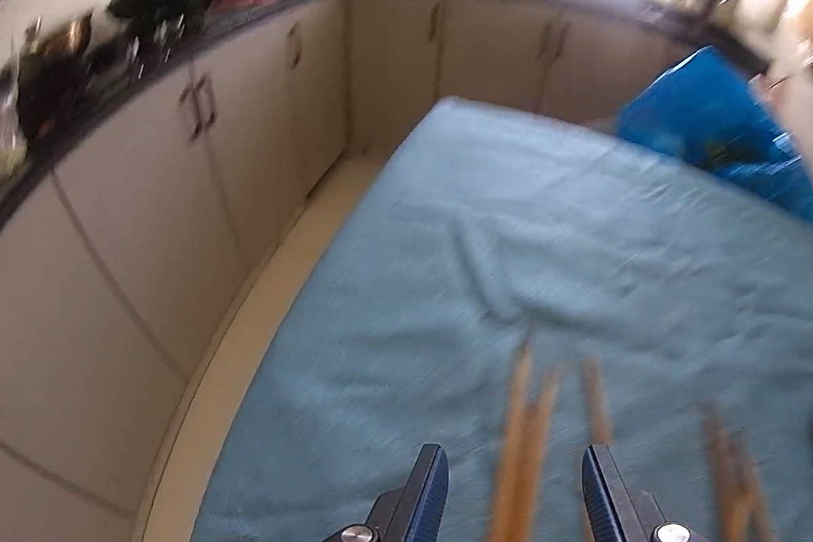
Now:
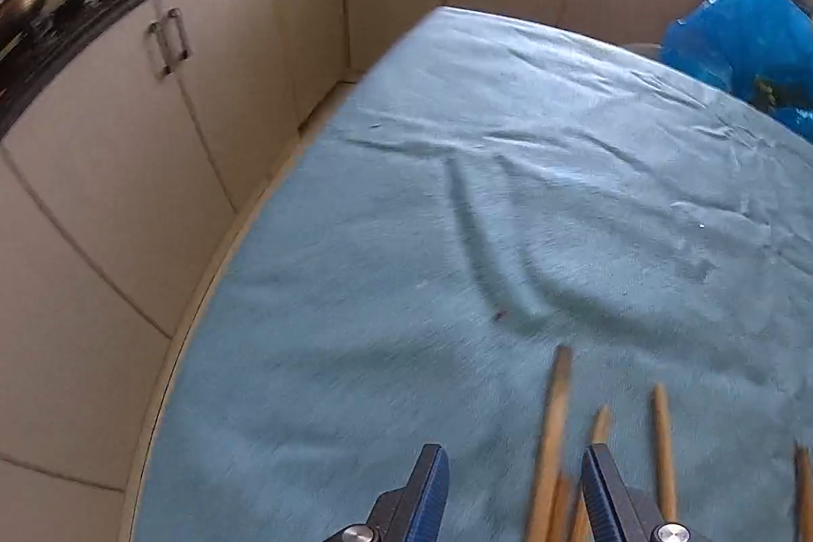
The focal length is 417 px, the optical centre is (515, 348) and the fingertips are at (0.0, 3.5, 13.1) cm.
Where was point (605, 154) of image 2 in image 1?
[565, 210]
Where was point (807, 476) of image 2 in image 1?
[716, 428]
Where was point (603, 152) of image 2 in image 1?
[564, 210]
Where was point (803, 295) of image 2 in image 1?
[715, 304]
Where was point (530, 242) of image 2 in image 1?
[507, 272]
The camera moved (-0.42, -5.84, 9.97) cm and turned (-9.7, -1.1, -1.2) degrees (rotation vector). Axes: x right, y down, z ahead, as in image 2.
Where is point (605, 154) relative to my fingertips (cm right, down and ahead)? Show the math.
Same point in image 1: (565, 210)
Lens distortion: too large to triangulate
Depth by eye ≈ 24.2 cm
Right of the camera ≈ 5.8 cm
Down from the camera ≈ -12.4 cm
Offset = (right, down, depth) - fingertips = (5.8, -12.4, 24.2) - (0.0, 3.5, 13.1) = (5.8, -15.9, 11.1) cm
Is that point where the fingertips would close? no
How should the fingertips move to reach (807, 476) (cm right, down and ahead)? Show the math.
Same point in image 1: (716, 428)
Lens distortion: too large to triangulate
Depth by eye ≈ 17.8 cm
Right of the camera ≈ 15.9 cm
Down from the camera ≈ 7.0 cm
Offset = (right, down, depth) - fingertips = (15.9, 7.0, 17.8) - (0.0, 3.5, 13.1) = (15.9, 3.5, 4.7) cm
Is that point where the fingertips would close? no
